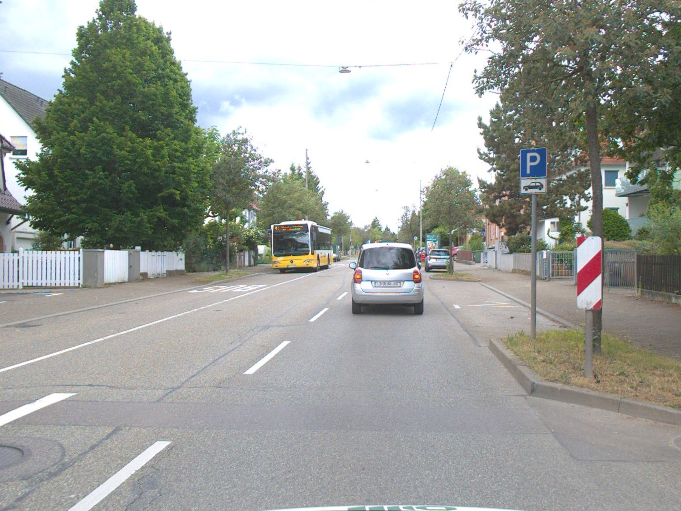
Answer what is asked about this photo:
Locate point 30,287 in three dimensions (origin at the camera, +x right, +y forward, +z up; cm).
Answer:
(-1113, 2510, -109)

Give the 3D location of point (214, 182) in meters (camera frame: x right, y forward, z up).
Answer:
(-6.10, 33.52, 3.36)

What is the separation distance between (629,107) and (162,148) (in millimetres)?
22748

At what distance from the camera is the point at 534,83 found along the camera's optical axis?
8.34 meters

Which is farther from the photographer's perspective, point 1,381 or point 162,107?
point 162,107

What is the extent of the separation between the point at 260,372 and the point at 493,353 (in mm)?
3375

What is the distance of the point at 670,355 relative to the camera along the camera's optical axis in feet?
27.6

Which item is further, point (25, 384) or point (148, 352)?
point (148, 352)

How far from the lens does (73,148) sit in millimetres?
27538

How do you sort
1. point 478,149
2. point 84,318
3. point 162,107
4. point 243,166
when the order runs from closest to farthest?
point 84,318 < point 162,107 < point 243,166 < point 478,149

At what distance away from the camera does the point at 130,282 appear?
91.1 ft

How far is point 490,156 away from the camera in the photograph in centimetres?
4176

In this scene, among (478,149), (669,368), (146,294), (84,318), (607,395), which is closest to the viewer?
(607,395)

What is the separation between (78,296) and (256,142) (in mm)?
16676

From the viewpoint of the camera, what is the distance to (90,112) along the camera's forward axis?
2850cm

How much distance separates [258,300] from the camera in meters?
19.2

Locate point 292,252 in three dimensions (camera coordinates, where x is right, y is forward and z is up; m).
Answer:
(-2.95, 42.11, 0.17)

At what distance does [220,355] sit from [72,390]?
263 centimetres

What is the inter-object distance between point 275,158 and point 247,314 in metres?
21.4

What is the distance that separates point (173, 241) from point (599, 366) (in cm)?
2747

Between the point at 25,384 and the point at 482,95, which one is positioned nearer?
the point at 25,384

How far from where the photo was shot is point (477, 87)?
9.73m

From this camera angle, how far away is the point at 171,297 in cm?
2139
